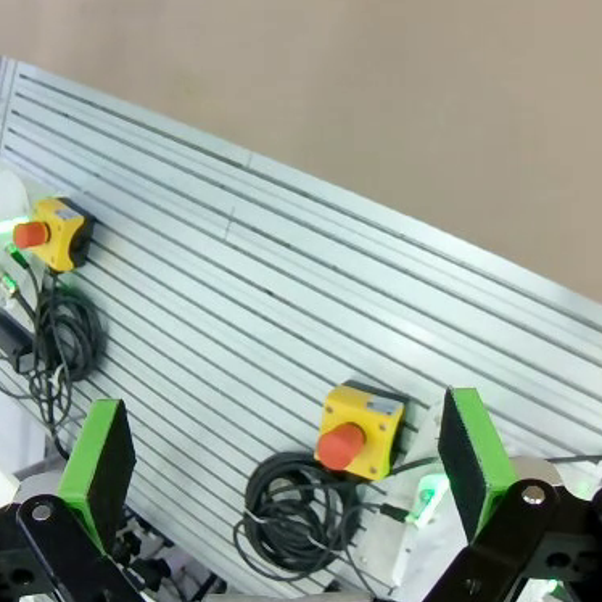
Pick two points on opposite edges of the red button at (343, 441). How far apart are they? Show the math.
True size ≈ 4.8 cm
Edge pixels: (323, 463), (358, 427)
Size in the image = √((358 − 323)² + (463 − 427)²) = 50 px
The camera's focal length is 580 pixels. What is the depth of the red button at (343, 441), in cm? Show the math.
Depth = focal length × true size ÷ size in the image = 580 × 4.8 ÷ 50 = 55.7 cm
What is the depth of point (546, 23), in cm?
34.8
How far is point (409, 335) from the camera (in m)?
0.57
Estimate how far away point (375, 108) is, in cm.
42.2
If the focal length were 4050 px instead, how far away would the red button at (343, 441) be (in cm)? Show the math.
Depth = focal length × true size ÷ size in the image = 4050 × 4.8 ÷ 50 = 388.8 cm
